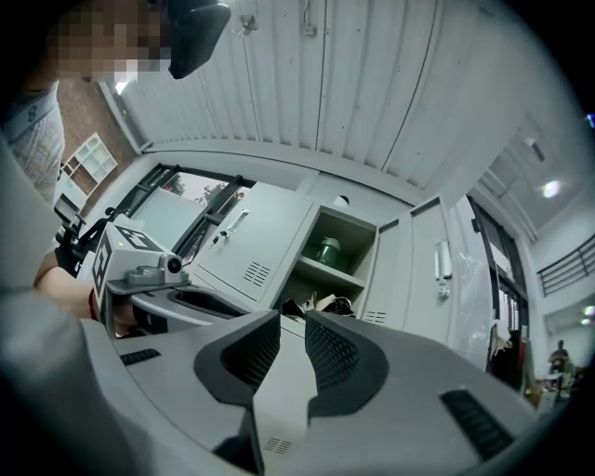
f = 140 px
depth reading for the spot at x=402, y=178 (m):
1.156
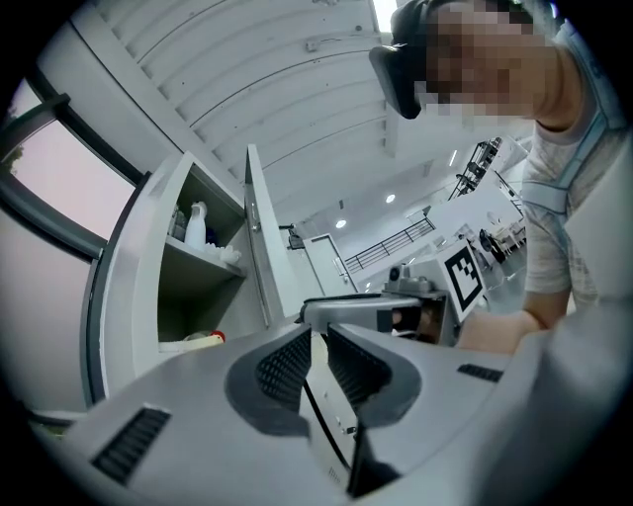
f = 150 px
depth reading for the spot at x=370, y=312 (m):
0.117
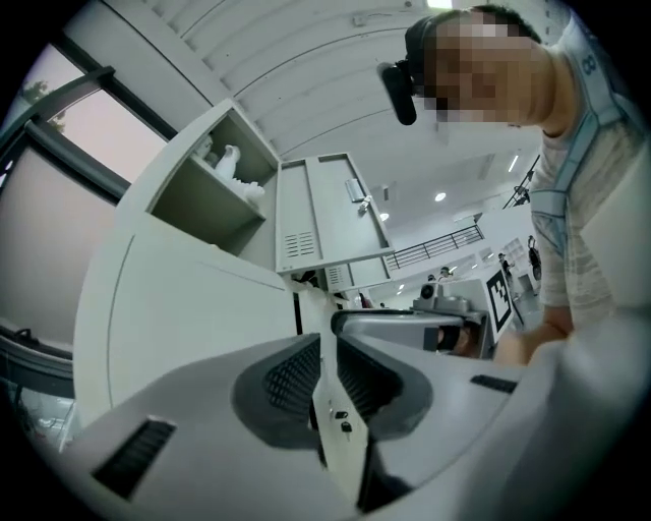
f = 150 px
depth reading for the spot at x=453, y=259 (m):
5.215
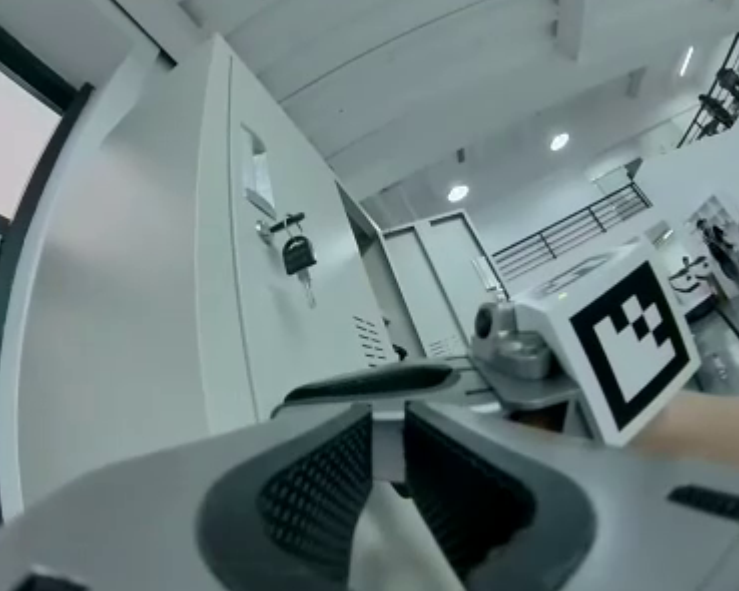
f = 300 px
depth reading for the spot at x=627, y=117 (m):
4.558
